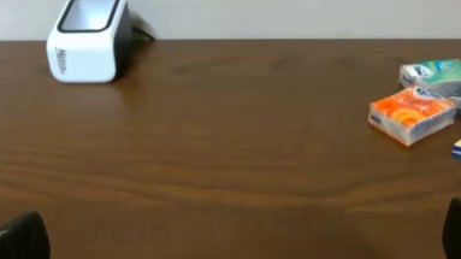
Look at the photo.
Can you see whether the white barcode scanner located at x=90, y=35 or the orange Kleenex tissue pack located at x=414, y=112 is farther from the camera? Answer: the white barcode scanner
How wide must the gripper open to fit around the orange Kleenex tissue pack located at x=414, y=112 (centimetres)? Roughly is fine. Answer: 7 centimetres
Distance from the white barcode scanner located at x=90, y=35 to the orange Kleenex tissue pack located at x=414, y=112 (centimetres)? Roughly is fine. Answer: 38 centimetres
